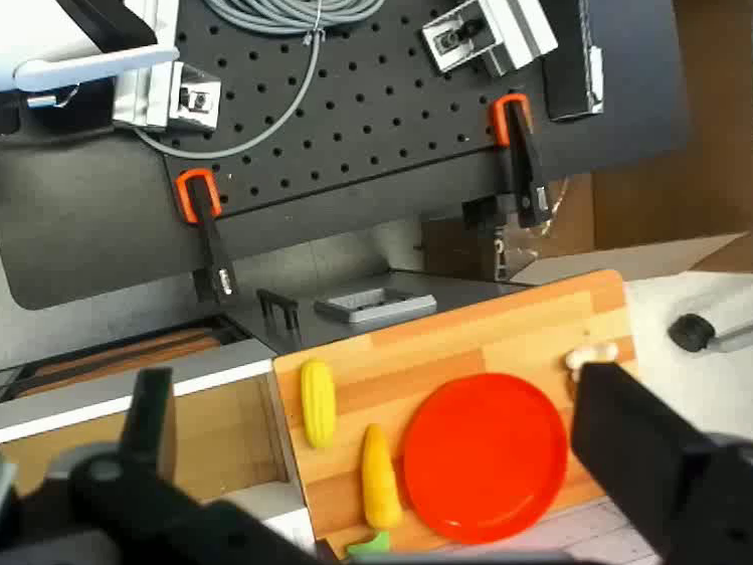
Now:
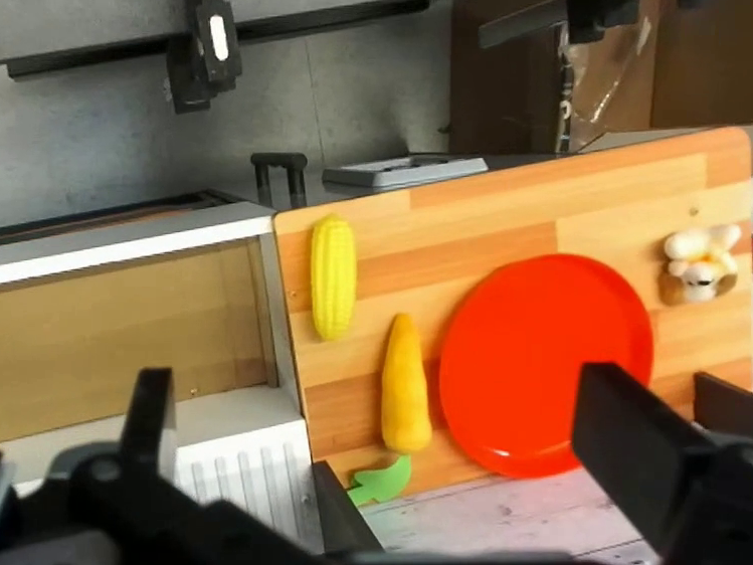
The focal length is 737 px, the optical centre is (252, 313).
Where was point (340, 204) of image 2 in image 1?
[320, 348]
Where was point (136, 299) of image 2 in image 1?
[176, 422]
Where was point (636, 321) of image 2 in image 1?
[553, 418]
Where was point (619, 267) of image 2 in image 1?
[533, 380]
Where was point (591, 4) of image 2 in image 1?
[475, 214]
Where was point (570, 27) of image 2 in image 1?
[465, 224]
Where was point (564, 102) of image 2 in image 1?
[497, 240]
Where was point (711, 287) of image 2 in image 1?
hidden
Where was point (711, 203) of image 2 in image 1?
[598, 325]
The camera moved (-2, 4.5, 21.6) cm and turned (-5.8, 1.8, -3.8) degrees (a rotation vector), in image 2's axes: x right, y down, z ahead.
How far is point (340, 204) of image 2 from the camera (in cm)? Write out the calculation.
In image 1: (320, 348)
Lens distortion: small
Corrected for the turn = (320, 348) rotated by (5.8, -1.8, 3.8) degrees = (297, 277)
Disparity in y = 277 - 204 = 73 px
Pixels from centre = 277 - 313 = -36 px
Depth = (focal length × move down - pixels from centre × move ahead) / disparity = (737 × 4.5 - (-36) × 21.6) / 73 = (3316.5 - (-777.6)) / 73 = 4094.1 / 73 = 56.1 cm
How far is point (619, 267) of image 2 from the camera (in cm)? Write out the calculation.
In image 1: (533, 380)
Lens distortion: small
Corrected for the turn = (533, 380) rotated by (5.8, -1.8, 3.8) degrees = (503, 322)
Disparity in x = 503 - 619 = -116 px
Pixels from centre = 503 - 252 = 251 px
Depth = (focal length × move right - pixels from centre × move ahead) / disparity = (737 × (-2) - 251 × 21.6) / (-116) = (-1474 - 5421.6) / (-116) = -6895.6 / (-116) = 59.4 cm
